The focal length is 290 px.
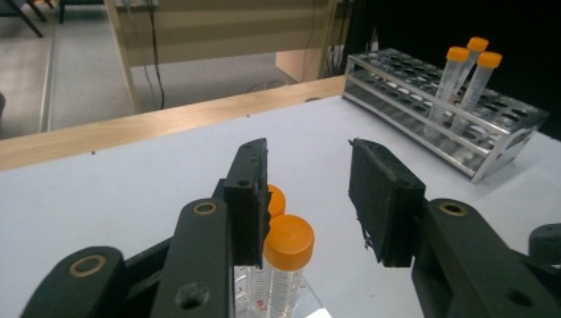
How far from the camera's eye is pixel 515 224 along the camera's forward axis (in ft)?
0.967

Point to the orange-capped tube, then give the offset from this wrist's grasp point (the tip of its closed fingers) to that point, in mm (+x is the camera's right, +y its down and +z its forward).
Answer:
[286, 264], offset (-7, 39, 2)

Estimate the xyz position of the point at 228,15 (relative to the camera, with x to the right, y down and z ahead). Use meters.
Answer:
(-0.255, -0.706, 1.406)

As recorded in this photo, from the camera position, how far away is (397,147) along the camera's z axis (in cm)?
38.8

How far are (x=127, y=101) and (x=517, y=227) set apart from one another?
1.913m

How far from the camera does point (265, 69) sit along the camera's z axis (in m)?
2.310

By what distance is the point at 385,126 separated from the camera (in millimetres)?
428

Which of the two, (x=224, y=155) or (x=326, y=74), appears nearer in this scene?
(x=224, y=155)

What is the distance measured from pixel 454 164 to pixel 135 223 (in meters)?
0.361

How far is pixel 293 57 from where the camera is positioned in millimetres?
2130

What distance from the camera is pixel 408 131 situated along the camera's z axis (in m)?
0.396

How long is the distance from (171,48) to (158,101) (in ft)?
1.031

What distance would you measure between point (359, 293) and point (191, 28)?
4.719 feet

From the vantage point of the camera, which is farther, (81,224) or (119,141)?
(119,141)

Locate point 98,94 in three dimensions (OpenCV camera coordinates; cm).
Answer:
(-113.9, -40.3, 178.9)

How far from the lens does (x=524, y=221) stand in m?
0.299

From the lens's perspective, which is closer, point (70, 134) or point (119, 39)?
point (70, 134)

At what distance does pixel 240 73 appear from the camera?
220.3cm
